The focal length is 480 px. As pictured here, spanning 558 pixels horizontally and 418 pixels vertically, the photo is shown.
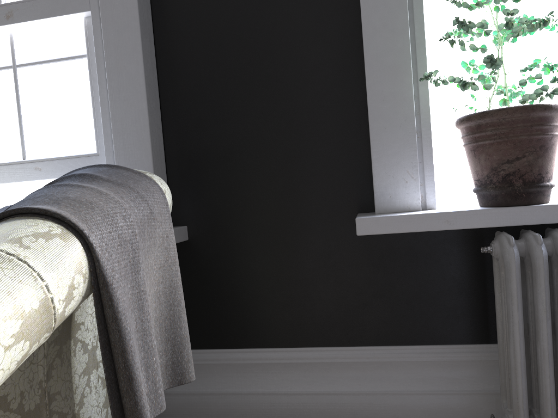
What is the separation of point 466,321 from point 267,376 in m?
0.90

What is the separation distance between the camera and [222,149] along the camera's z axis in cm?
218

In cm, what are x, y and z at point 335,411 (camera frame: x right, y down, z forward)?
(25, 85, 212)

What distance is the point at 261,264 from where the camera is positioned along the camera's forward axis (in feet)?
7.16

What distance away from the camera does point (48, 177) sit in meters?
2.29

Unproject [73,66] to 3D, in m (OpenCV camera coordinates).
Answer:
(-0.96, -0.71, 2.26)

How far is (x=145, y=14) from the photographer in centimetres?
214

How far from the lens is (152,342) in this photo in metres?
1.01

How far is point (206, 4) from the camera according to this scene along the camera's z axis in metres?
2.15

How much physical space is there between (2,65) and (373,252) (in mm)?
1969

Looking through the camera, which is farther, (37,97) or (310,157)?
(37,97)

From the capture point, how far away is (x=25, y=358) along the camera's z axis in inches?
28.4

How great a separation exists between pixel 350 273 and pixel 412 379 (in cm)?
52

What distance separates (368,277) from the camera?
6.88ft

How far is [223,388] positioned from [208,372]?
10cm

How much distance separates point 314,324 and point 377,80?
1073 millimetres

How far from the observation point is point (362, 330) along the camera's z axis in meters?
2.12

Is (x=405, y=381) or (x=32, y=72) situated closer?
(x=405, y=381)

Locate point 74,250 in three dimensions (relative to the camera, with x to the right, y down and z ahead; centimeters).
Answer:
(-35, 5, 83)

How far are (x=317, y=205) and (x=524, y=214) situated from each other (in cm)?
81

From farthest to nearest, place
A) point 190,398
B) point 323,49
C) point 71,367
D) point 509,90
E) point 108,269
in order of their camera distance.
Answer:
point 190,398 > point 323,49 > point 509,90 > point 71,367 > point 108,269

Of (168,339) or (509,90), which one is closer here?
(168,339)

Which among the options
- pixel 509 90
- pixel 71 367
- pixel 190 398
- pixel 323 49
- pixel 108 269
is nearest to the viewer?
pixel 108 269
